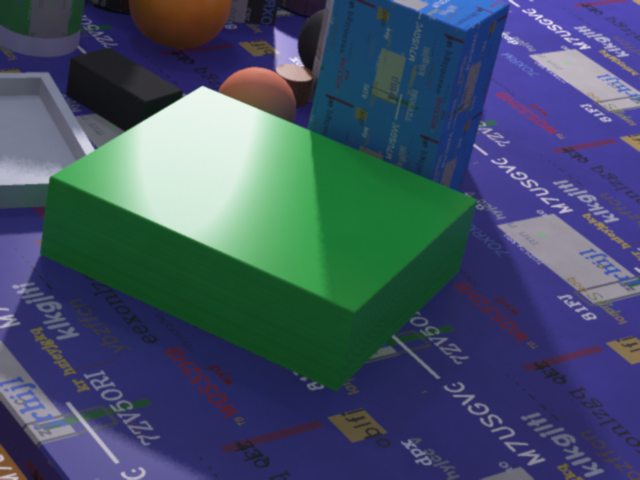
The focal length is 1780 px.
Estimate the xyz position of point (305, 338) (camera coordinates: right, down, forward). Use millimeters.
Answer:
(-8, 56, 1010)

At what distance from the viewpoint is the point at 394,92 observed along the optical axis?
1.14m

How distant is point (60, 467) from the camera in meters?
0.91

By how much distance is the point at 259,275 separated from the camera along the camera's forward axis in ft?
3.31

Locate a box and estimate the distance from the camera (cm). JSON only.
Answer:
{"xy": [118, 88], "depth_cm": 122.8}

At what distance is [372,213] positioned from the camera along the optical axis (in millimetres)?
1087

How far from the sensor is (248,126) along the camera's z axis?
1.16 meters

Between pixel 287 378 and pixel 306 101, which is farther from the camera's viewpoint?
pixel 306 101

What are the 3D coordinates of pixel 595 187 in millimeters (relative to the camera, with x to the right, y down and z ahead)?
(201, -38, 1299)

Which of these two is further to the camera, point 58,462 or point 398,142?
point 398,142

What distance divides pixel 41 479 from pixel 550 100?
0.63 m

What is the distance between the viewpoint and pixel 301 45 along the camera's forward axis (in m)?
1.35

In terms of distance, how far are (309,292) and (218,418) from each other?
0.09 metres

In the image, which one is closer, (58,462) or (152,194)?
(58,462)

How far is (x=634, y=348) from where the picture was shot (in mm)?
1116

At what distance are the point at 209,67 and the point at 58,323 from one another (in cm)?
38.0

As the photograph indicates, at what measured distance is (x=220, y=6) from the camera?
52.74 inches

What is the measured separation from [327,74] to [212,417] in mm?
282
